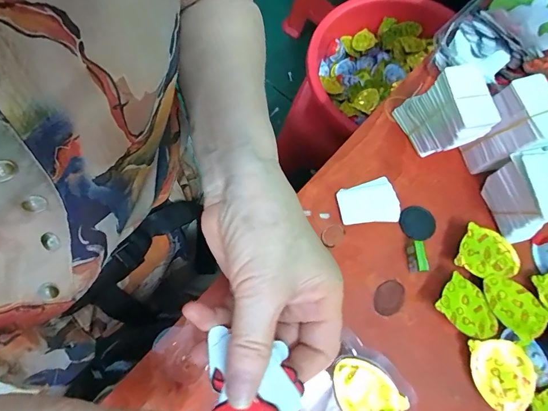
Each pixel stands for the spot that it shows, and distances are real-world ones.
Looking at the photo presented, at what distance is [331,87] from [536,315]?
1.611 feet

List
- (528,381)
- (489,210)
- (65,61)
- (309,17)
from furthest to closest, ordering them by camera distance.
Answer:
(309,17), (489,210), (528,381), (65,61)

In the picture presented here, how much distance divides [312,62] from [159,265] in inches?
17.14

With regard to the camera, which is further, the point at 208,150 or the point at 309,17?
the point at 309,17

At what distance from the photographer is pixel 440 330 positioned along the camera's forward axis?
0.971ft

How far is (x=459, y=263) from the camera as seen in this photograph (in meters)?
0.301

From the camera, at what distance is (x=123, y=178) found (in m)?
0.196

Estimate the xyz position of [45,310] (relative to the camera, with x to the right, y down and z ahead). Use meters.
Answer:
(-0.153, 0.070, 0.221)

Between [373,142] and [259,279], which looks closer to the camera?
[259,279]

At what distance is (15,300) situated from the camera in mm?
209

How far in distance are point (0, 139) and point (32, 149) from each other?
0.015 m

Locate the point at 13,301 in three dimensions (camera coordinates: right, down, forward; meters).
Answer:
(-0.166, 0.062, 0.209)

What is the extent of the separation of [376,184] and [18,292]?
29.1cm

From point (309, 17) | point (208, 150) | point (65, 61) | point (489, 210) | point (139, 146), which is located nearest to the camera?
point (65, 61)

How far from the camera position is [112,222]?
20.7 cm

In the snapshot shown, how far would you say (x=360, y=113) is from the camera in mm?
648

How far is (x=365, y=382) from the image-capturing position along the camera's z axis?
0.258 meters

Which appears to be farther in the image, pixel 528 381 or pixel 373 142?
pixel 373 142

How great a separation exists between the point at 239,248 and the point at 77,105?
4.24 inches

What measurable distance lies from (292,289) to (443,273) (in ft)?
0.591

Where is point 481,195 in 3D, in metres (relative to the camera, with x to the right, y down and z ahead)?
(0.191, -0.009, 0.337)

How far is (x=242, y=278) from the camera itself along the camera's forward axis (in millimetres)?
178

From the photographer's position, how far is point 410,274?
1.001 ft
